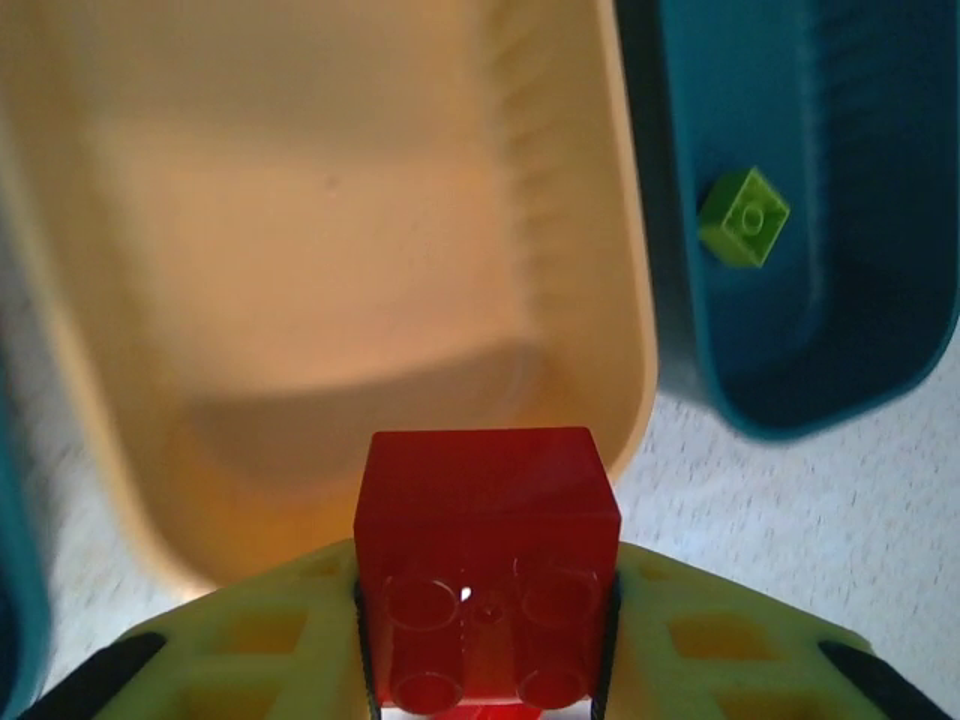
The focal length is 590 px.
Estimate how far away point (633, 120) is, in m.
0.20
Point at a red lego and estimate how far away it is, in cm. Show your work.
Position in the image: (482, 573)
Edge pixels: (358, 574), (613, 568)
Span in pixels = √((613 − 358)² + (574 − 568)²) = 255 px
True span ≈ 3.0 cm
Distance = focal length × true span ÷ span in pixels = 590 × 3.0 ÷ 255 = 6.9 cm
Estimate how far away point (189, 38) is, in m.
0.18
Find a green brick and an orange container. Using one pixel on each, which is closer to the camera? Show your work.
Green brick: at (744, 213), depth ≈ 26.2 cm
Orange container: at (311, 224), depth ≈ 20.6 cm
Compare the depths: 20.6 < 26.2
Closer: orange container
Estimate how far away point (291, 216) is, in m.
0.20
